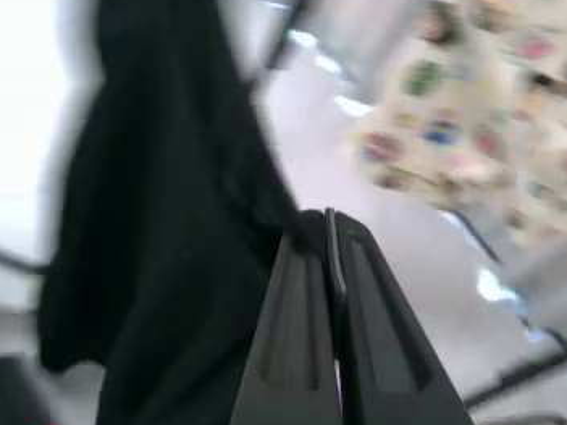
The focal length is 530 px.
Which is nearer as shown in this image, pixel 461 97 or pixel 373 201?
pixel 461 97

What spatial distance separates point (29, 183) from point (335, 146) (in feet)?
2.87

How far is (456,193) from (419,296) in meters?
0.73

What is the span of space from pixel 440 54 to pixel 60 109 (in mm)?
1032

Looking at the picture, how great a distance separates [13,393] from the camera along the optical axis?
0.70 metres

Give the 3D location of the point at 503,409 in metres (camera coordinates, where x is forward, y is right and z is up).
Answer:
(1.303, 0.557, -0.500)

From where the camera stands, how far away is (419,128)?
69.1 cm

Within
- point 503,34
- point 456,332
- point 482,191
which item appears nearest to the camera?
point 503,34

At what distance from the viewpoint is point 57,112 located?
131.7 cm

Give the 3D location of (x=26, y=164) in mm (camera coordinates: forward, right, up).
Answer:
(1208, -594, 112)

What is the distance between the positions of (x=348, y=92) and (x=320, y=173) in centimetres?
37.6

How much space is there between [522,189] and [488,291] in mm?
873

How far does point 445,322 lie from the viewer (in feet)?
4.61

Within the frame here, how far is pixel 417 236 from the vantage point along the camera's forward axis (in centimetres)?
154.4

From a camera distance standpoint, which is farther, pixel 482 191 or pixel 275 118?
pixel 275 118

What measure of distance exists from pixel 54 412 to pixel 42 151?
0.73 meters

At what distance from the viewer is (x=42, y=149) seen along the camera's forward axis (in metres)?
1.24

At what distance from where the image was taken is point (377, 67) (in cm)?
167.1

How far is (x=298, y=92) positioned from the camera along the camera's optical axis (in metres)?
1.72

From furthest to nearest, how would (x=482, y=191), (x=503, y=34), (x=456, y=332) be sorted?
(x=456, y=332), (x=482, y=191), (x=503, y=34)

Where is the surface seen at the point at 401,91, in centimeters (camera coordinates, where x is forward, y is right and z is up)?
(66.2, 14.6, 15.0)

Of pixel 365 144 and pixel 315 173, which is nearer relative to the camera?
pixel 365 144

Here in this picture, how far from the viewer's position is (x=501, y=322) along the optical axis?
4.839 feet
